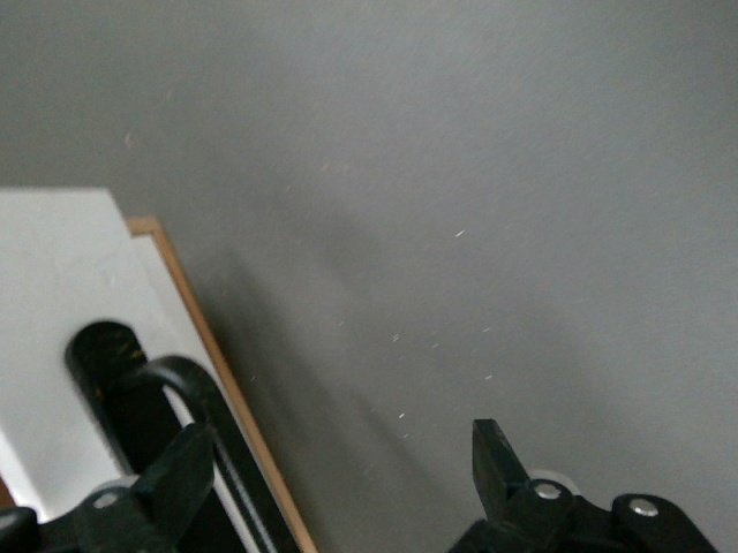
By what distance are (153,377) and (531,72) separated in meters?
0.242

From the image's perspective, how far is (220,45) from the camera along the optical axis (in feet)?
0.940

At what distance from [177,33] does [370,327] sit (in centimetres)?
23.3

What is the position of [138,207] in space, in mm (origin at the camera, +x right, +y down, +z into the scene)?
(-171, -54, 325)

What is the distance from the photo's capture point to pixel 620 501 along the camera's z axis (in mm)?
101

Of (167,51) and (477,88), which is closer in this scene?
(477,88)

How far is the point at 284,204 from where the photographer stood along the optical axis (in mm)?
299

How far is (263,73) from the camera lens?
0.284 meters

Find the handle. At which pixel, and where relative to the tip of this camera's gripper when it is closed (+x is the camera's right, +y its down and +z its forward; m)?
[126,380], offset (-0.077, -0.027, -0.007)

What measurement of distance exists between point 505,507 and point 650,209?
0.213m

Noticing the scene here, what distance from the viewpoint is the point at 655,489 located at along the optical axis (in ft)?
0.920

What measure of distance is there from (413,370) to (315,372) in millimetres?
71

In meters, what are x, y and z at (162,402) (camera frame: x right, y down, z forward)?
(-0.079, 0.046, 0.167)

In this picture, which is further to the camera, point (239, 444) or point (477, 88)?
point (477, 88)

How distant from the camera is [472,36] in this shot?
252mm

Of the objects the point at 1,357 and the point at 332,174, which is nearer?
the point at 1,357

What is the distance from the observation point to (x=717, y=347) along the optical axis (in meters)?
0.255

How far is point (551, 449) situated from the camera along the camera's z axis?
291 mm
